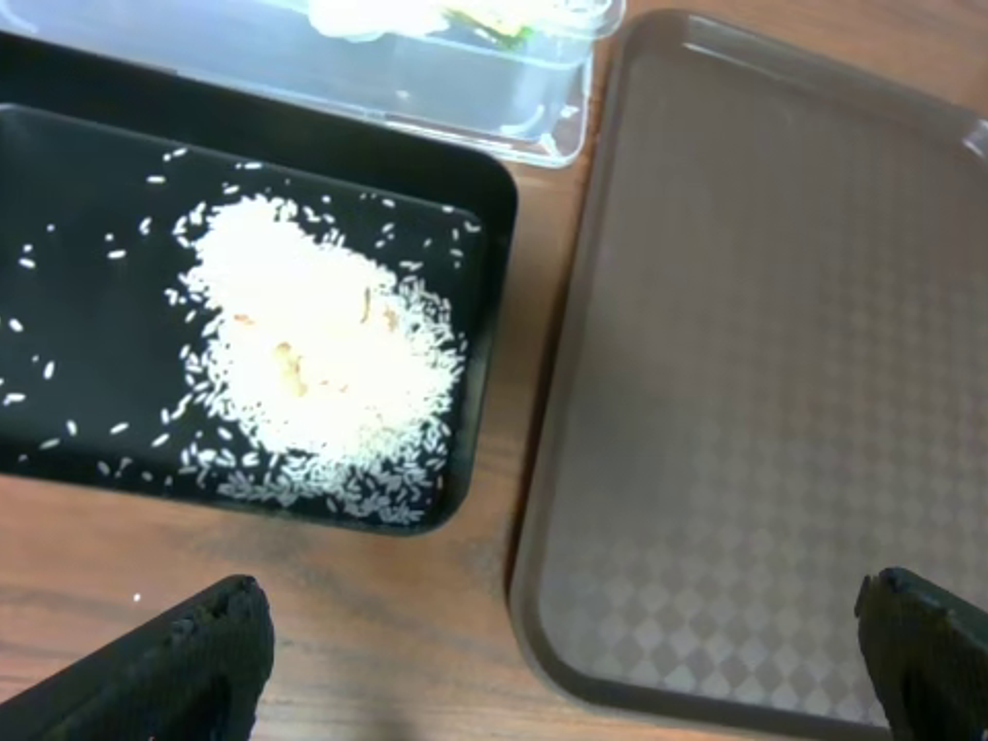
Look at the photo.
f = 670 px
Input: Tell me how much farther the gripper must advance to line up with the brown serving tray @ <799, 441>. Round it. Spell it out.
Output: twenty-four centimetres
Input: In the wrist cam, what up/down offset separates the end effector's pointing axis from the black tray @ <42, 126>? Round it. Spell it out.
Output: up: four centimetres
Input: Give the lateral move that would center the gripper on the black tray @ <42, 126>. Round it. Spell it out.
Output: left: twenty-five centimetres
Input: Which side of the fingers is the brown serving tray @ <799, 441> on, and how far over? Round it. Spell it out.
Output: right: thirteen centimetres
